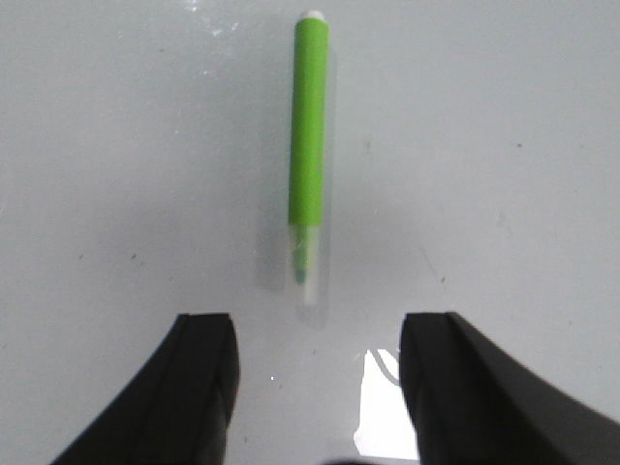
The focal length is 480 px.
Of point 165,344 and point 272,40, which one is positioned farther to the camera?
point 272,40

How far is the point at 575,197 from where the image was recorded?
229mm

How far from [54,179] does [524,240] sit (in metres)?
0.229

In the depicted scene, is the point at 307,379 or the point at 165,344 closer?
the point at 165,344

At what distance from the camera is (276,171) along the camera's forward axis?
234 mm

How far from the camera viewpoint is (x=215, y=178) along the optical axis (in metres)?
0.234

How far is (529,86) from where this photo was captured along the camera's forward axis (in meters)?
0.233

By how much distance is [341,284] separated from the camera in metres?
0.230

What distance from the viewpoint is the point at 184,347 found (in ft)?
0.319

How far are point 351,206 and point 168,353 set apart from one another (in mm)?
149

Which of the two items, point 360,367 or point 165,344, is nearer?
point 165,344

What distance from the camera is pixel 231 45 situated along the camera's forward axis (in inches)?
9.38

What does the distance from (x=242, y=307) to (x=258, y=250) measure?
0.028 metres

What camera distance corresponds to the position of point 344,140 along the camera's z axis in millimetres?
234

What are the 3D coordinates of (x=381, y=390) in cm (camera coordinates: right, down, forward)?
(3.5, 8.0, 22.6)

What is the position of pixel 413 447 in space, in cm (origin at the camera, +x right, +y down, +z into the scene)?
(5.0, 10.5, 22.4)

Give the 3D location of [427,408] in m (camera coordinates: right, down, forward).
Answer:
(0.022, 0.035, 0.089)

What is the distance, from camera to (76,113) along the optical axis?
238 millimetres

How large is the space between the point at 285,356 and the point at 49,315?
0.379 ft

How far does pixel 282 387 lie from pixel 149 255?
90 millimetres

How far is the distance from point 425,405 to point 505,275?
0.155 m
